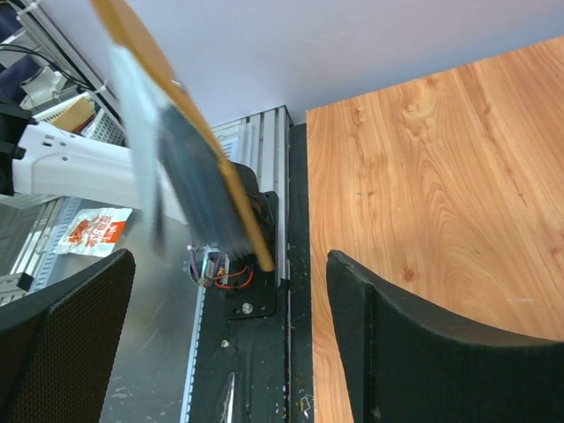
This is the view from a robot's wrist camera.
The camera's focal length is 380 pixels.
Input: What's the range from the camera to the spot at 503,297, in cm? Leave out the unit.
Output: 40.0
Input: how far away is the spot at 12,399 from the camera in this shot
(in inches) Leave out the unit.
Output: 2.7
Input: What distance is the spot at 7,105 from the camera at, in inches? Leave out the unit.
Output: 13.5
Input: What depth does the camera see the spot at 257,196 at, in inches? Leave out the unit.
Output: 17.5
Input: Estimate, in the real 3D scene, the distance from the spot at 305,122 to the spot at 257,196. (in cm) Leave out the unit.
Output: 33.9
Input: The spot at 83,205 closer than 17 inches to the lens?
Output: No.
